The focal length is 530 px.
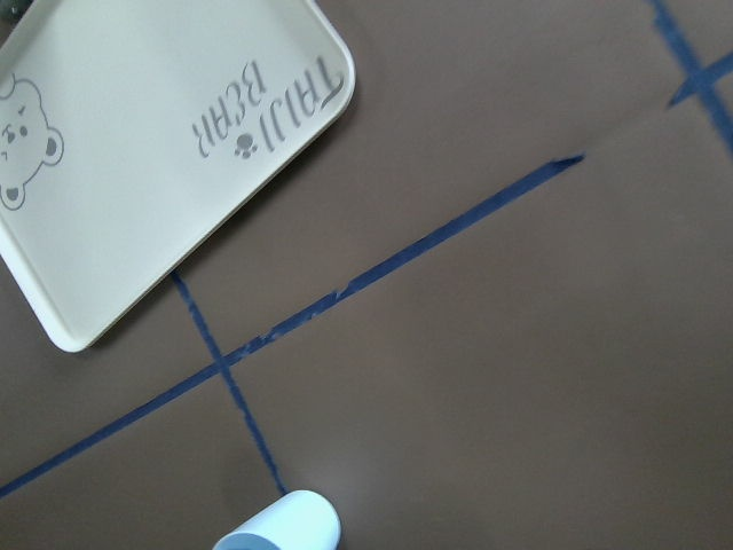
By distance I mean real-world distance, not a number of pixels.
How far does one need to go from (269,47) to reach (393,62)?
101 mm

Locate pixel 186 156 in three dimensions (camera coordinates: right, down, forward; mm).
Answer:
(-151, -97, 440)

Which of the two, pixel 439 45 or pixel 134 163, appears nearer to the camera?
pixel 439 45

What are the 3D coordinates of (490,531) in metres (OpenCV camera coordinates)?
(0.086, 0.181, 0.371)

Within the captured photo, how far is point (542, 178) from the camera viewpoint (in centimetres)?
33.7

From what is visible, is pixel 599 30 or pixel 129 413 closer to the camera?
pixel 599 30

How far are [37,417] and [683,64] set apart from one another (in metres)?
0.626

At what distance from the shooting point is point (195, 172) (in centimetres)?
43.8

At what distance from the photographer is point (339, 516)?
417 mm

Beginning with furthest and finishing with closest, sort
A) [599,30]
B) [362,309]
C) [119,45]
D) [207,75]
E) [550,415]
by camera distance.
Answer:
1. [119,45]
2. [207,75]
3. [362,309]
4. [550,415]
5. [599,30]

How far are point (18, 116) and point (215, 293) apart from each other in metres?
0.278

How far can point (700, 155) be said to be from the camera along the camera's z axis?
11.92 inches

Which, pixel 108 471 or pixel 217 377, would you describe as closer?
pixel 217 377

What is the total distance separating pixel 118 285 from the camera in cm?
48.4

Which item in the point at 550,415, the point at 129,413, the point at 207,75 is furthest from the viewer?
the point at 129,413

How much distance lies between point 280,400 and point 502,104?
27.8 centimetres

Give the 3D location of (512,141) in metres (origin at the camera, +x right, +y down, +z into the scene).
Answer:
(0.093, -0.085, 0.342)

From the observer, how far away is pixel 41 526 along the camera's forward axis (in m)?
0.544

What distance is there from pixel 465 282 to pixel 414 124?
0.375 feet

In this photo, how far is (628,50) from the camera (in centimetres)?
31.4

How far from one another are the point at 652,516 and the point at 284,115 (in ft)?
1.210

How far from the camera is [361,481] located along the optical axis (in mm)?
407

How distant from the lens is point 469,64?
0.349 metres
